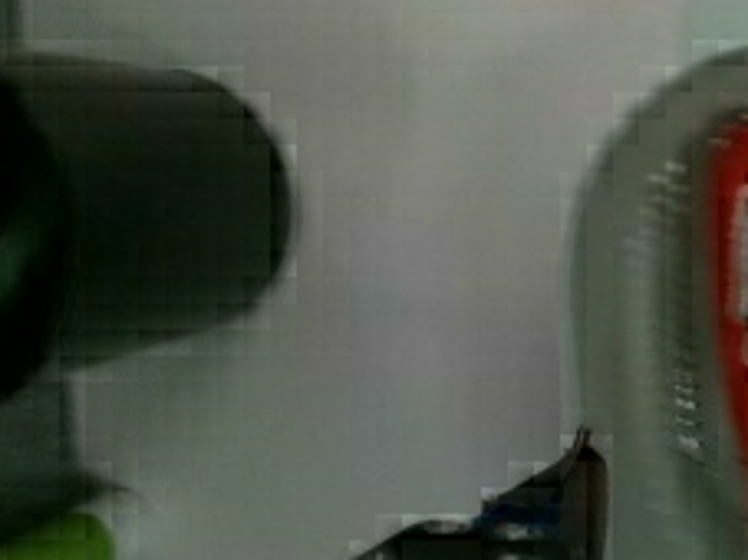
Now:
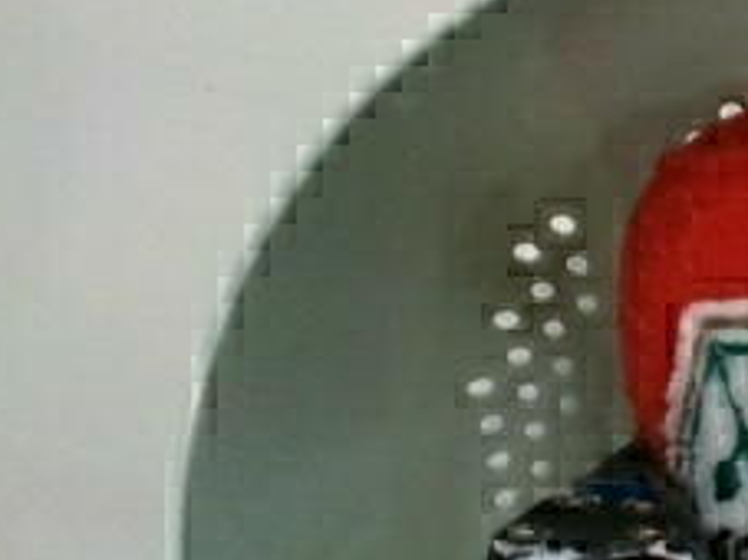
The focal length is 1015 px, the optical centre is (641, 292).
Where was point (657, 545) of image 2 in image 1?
on the gripper
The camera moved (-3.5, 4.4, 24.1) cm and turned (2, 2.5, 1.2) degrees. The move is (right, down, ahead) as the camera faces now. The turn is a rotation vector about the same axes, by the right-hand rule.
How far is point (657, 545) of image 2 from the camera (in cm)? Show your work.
Same point in image 1: it moves with the camera, so can't triangulate
Estimated depth: about 11.8 cm
